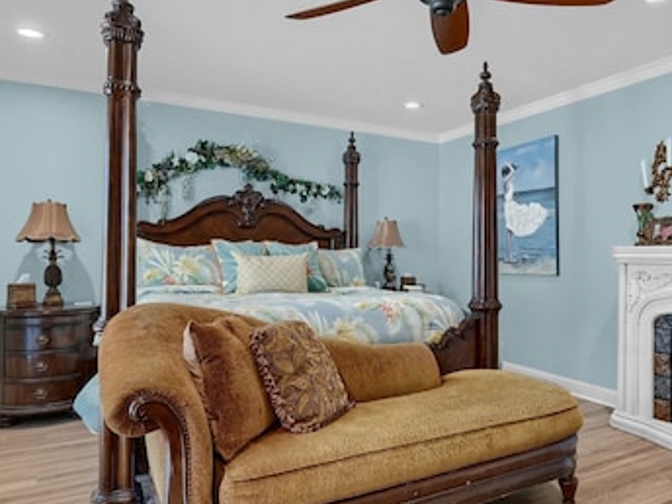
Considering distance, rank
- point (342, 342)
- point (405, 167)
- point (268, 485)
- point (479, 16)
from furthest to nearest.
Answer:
point (405, 167) > point (479, 16) > point (342, 342) > point (268, 485)

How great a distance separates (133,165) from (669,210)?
3423 mm

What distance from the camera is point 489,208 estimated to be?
315cm

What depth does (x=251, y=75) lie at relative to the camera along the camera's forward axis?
13.9ft

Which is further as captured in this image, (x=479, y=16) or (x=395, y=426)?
(x=479, y=16)

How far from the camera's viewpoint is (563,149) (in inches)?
173

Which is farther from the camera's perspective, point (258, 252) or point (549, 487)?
point (258, 252)

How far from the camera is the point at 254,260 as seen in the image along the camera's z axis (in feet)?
13.7

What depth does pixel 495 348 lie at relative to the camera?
3211 millimetres

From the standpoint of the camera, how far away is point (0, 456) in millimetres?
3335

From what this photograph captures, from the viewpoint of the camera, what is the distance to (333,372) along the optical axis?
87.2 inches

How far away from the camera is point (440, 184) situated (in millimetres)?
6035

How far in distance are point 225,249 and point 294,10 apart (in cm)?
199

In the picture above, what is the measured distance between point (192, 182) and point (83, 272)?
1141 millimetres

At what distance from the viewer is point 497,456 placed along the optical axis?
2.16m

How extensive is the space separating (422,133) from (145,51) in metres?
3.06

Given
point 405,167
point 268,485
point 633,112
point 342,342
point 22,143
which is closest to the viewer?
point 268,485

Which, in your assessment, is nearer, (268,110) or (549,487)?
(549,487)

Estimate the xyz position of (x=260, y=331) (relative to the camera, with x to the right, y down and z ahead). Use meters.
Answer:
(-0.27, 0.30, 2.08)

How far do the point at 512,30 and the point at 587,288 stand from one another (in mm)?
2163

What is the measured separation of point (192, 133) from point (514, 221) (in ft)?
10.0

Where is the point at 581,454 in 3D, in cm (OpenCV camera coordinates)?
(149, 122, 303)

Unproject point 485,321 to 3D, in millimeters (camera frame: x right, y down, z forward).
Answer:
(944, 432, 3198)
